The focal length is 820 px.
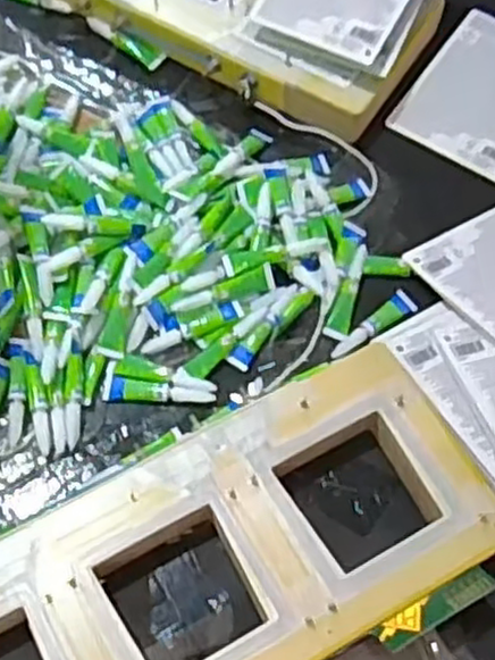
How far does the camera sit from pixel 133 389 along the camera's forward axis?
0.608 metres

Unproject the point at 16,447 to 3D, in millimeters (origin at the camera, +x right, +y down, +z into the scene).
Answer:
(-167, 85, 581)

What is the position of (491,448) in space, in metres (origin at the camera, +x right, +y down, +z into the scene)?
(0.166, 0.081, 0.555)

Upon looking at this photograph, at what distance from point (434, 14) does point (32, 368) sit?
47.6cm

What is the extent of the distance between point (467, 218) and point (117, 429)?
341mm

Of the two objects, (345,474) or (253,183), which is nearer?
(345,474)

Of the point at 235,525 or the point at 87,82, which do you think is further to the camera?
the point at 87,82

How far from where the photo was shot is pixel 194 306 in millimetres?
628

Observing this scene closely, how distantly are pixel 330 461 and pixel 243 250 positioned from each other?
18.0cm

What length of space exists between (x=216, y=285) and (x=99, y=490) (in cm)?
18.8

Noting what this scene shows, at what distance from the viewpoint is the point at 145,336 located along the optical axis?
0.623 metres

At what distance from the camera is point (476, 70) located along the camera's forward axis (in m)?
0.776

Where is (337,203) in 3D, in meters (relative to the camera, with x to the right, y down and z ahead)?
(0.075, -0.103, 0.694)

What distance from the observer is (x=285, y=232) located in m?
0.666

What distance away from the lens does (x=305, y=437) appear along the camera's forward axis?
0.560 m

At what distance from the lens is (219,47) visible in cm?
73.5

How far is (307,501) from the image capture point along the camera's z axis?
58.1 centimetres

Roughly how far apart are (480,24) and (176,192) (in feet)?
1.165

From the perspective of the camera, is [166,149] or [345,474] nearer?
[345,474]

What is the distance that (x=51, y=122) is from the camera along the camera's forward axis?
0.707m

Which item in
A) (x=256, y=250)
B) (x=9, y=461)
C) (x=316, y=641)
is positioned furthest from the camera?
(x=256, y=250)

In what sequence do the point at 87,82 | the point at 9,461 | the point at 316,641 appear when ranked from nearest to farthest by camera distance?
the point at 316,641 < the point at 9,461 < the point at 87,82

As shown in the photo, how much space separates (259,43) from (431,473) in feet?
1.307
